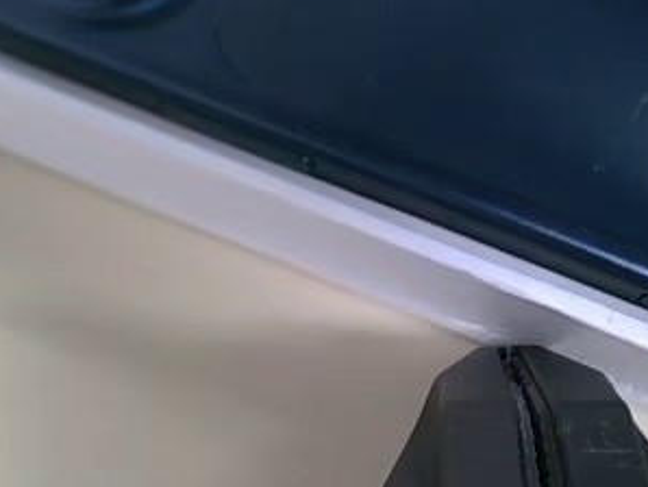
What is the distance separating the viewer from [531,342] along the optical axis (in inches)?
3.72

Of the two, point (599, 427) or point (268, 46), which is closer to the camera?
point (599, 427)

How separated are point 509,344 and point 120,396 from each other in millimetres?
45

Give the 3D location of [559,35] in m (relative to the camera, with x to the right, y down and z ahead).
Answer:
(0.027, -0.024, 0.096)

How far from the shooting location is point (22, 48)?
0.306ft

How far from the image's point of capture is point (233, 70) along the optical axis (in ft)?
0.30

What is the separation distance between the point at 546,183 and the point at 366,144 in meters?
0.02

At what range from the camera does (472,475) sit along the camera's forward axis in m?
0.07

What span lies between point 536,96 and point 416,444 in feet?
0.14

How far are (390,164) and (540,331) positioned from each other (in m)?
0.02

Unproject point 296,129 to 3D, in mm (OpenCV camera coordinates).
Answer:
(-3, -12, 90)

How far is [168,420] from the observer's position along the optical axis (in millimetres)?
99

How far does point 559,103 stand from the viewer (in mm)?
92

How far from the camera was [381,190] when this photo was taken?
88 millimetres

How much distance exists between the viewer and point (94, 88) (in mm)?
93

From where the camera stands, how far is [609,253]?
8.6 cm

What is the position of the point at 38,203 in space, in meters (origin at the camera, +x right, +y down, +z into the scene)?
(-0.034, -0.005, 0.109)

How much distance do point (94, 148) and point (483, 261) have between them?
0.146ft
